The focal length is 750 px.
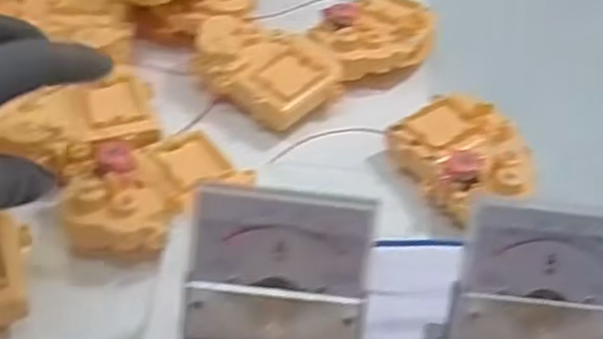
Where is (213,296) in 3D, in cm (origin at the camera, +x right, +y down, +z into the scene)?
(-3.1, 4.4, 26.2)

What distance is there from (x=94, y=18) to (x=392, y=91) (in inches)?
8.42

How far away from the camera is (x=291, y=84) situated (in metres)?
0.48

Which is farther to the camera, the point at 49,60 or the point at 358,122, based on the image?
the point at 358,122

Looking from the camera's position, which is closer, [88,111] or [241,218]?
[241,218]

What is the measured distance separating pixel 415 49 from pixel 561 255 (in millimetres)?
296

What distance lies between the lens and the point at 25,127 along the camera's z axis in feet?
1.39

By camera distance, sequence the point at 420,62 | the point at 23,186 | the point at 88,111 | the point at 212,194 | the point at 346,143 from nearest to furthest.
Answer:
the point at 212,194, the point at 23,186, the point at 88,111, the point at 346,143, the point at 420,62

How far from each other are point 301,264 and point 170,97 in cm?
28.7

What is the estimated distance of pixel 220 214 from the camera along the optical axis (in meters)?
0.26

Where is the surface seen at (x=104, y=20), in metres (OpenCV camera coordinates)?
(-0.133, -0.101, 0.512)

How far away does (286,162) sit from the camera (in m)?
0.48

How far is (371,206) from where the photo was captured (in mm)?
255

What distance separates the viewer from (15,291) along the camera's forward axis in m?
0.36

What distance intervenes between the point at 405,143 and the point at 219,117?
0.415 feet

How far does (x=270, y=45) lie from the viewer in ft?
1.65

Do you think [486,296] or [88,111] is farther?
[88,111]

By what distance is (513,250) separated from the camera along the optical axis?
266 millimetres

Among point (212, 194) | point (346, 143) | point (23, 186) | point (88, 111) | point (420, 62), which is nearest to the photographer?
point (212, 194)

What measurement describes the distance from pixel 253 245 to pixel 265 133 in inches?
9.47

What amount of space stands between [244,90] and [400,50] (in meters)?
0.12

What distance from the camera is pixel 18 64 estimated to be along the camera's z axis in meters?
0.31

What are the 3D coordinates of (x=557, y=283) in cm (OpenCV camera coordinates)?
(9.2, 4.1, 26.8)
